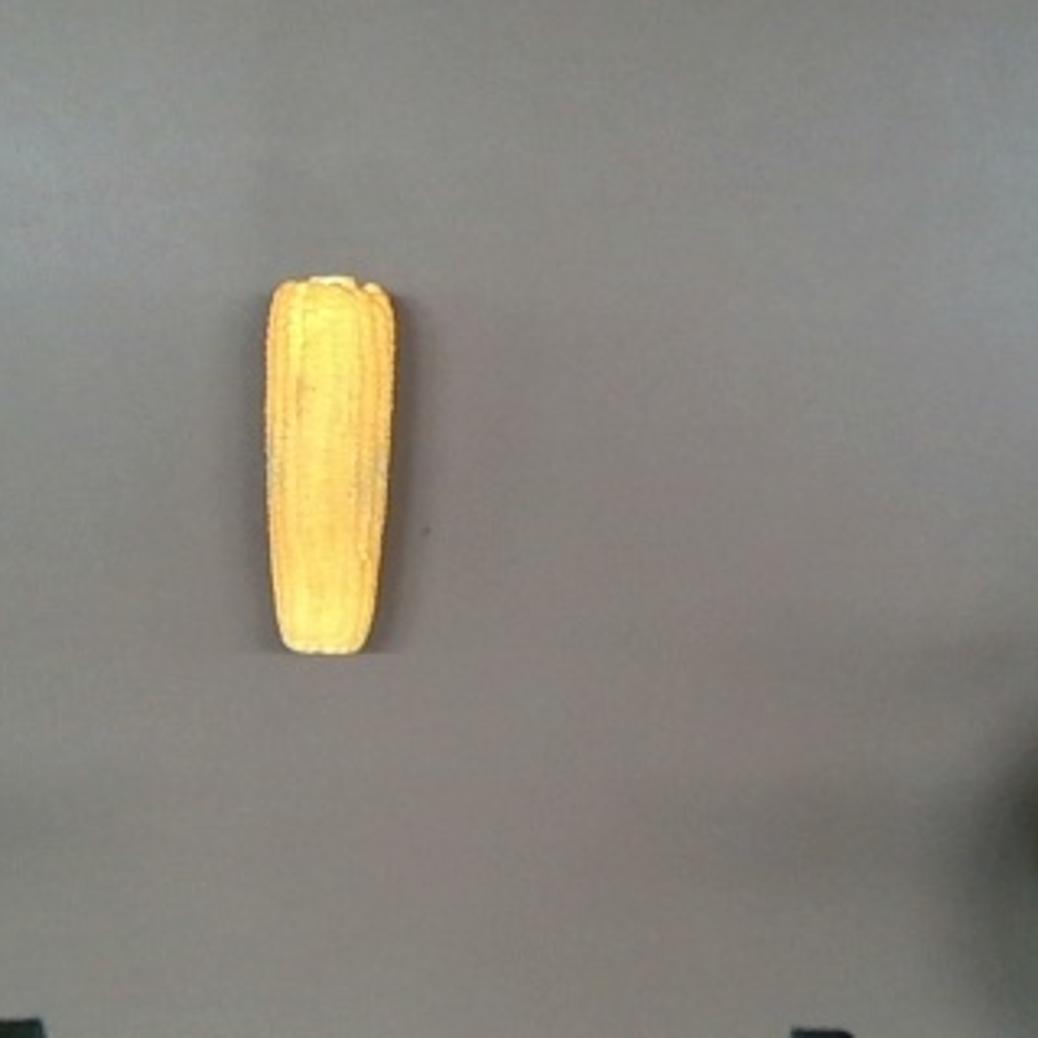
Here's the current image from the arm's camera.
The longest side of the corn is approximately 0.152 meters.
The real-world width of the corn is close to 0.048 meters.
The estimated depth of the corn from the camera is 0.494 meters.
